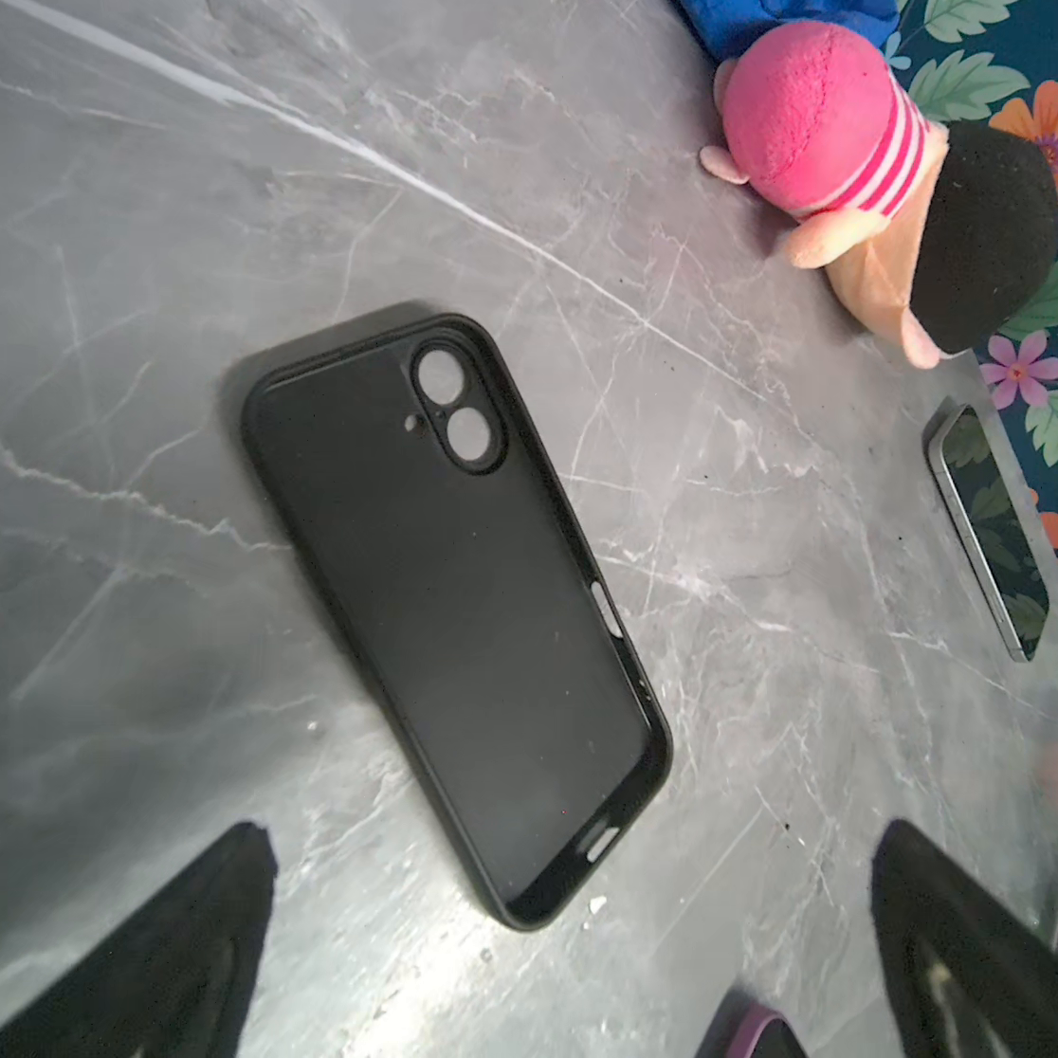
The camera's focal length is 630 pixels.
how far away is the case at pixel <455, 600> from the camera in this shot 17.9 centimetres
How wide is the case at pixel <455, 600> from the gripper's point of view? 7.8 centimetres
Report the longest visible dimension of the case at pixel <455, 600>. 16.3 centimetres
